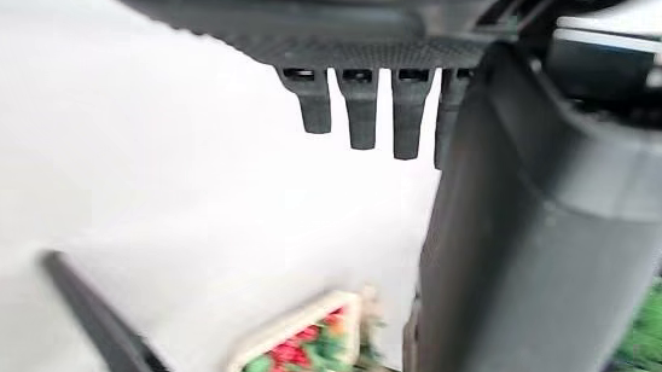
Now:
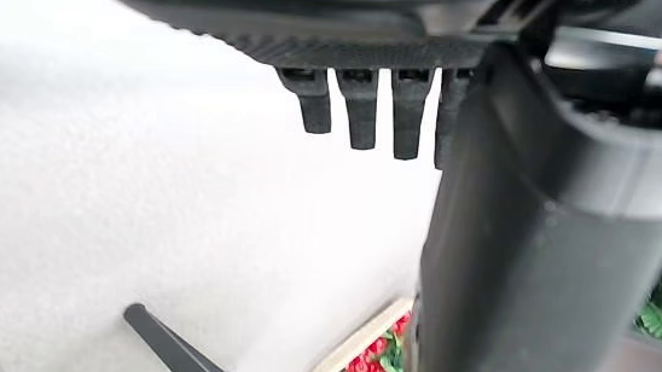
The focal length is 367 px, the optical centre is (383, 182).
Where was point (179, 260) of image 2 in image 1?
[112, 214]
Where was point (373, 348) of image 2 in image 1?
[302, 335]
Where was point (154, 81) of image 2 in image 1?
[118, 23]
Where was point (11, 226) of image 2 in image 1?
out of view
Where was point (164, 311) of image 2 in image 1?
[86, 264]
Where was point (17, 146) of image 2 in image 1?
out of view
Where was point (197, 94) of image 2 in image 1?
[164, 47]
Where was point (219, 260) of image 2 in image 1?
[156, 222]
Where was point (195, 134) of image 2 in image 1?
[153, 88]
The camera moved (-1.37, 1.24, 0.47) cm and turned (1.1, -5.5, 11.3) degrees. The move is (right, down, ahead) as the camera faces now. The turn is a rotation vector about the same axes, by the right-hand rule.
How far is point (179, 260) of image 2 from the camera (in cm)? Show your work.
Match in image 1: (112, 214)
Lens distortion: small
Without the rotation = (112, 214) rotated by (-1.1, 5.5, -11.3) degrees = (173, 265)
Disparity in x = 173 - 179 = -6 px, too small to triangulate
Depth by eye ≈ 68.5 cm
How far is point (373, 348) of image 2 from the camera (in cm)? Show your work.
Match in image 1: (302, 335)
Lens distortion: small
Without the rotation = (302, 335) rotated by (-1.1, 5.5, -11.3) degrees = (369, 351)
Disparity in x = 369 - 373 = -4 px, too small to triangulate
Depth by eye ≈ 109.6 cm
